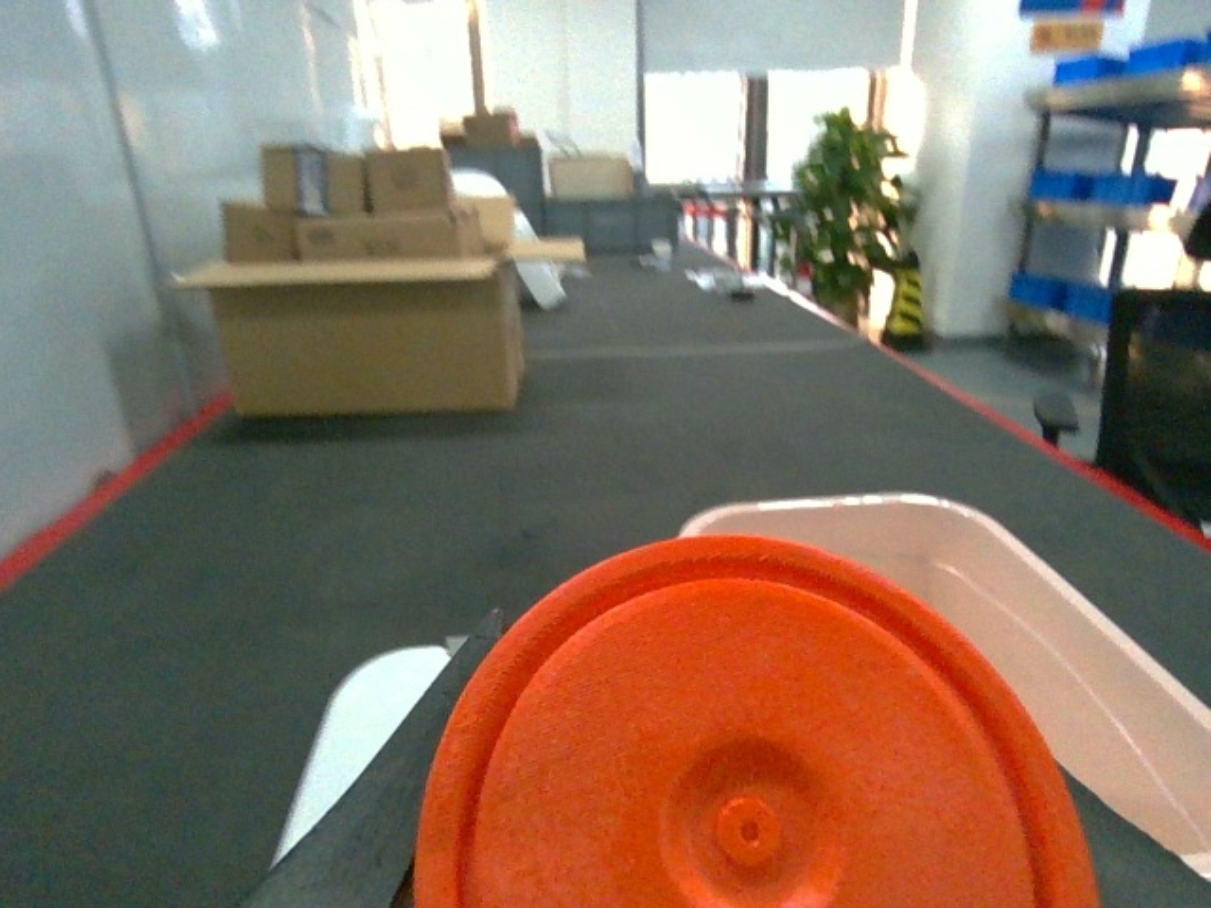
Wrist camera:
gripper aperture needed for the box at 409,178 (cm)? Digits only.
9
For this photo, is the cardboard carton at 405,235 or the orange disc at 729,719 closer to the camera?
orange disc
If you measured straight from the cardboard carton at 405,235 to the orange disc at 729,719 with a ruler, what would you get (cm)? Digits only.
124
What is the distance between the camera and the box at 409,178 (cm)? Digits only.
116
